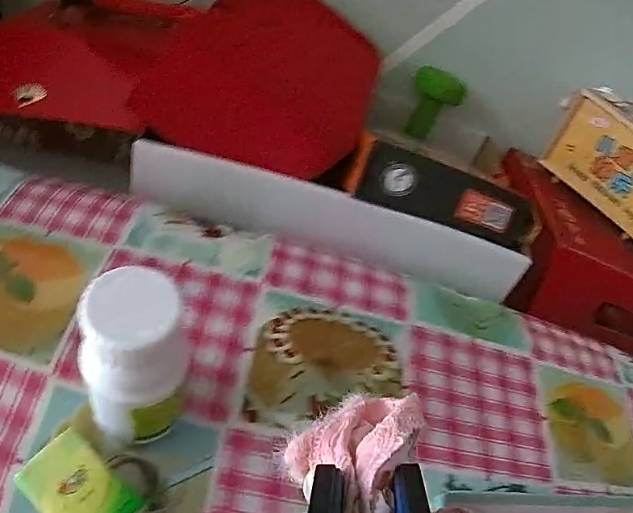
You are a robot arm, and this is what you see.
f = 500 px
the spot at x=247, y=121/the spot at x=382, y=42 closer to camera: the spot at x=247, y=121
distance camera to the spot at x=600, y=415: 37.5 cm
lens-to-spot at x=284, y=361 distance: 33.5 cm
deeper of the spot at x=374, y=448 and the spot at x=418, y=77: the spot at x=418, y=77
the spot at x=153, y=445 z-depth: 26.6 cm
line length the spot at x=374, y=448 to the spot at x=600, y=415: 37.1 cm
